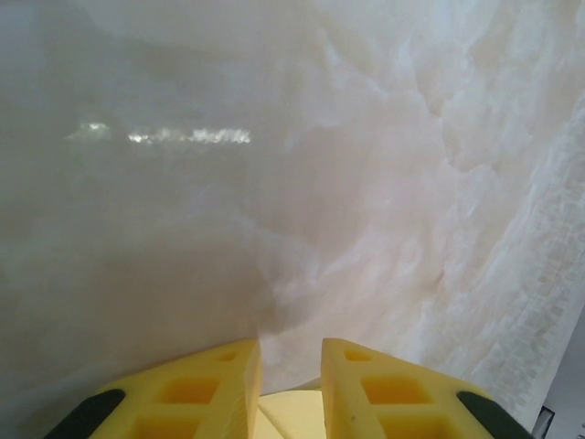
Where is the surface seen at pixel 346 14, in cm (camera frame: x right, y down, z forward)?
(1.3, -4.5, 7.6)

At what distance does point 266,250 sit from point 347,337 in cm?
5.2

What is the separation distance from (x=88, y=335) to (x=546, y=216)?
24.4cm

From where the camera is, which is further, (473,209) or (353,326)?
(473,209)

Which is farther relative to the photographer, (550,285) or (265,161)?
(550,285)

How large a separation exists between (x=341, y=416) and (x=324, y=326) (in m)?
0.042

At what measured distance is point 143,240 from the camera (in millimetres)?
64

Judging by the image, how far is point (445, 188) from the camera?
0.126m

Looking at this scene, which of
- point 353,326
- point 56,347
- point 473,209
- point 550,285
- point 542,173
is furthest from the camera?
point 550,285

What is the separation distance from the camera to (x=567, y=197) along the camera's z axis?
229 mm

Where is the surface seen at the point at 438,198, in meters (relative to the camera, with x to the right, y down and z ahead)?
(0.053, -0.008, 0.125)

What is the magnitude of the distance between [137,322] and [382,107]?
0.249ft

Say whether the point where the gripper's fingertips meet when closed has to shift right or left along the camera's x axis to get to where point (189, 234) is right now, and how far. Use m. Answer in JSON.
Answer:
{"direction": "left", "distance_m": 0.020}

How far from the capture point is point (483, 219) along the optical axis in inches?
6.14

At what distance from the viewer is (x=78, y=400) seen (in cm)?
6.6

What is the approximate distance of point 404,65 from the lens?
0.093 meters

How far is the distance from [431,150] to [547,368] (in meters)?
0.421

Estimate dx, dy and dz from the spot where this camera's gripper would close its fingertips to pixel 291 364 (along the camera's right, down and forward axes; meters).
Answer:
(0.000, 0.006, 0.009)

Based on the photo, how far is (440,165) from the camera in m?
0.119

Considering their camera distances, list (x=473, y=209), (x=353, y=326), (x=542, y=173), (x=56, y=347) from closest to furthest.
(x=56, y=347), (x=353, y=326), (x=473, y=209), (x=542, y=173)

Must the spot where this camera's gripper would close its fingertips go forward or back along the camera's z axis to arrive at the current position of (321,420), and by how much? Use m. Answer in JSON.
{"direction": "forward", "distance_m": 0.038}

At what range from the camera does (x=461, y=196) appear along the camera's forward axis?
0.135 metres

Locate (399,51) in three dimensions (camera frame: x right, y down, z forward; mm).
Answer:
(29, -43, 90)

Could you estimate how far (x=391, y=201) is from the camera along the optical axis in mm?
108

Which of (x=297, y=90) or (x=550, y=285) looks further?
(x=550, y=285)

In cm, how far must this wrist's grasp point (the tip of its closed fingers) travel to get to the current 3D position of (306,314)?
1.2

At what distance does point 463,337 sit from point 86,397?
18.2 centimetres
